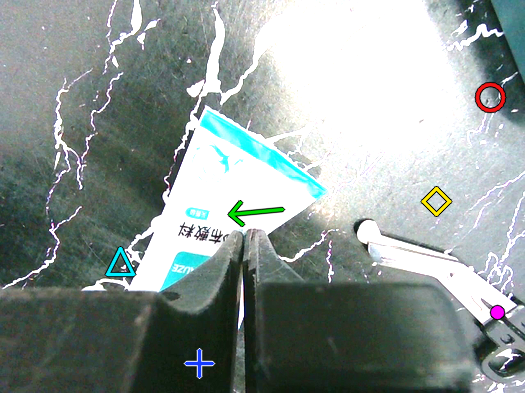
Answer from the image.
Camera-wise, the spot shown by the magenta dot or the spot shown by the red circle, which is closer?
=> The spot shown by the red circle.
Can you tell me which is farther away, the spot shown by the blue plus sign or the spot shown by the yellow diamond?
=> The spot shown by the yellow diamond.
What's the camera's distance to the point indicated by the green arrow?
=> 14.2 centimetres.
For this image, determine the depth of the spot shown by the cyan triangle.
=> 15.5 centimetres.
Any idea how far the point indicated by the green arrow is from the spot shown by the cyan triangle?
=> 6.0 centimetres.
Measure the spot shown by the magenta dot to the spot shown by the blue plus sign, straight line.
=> 18.1 centimetres.
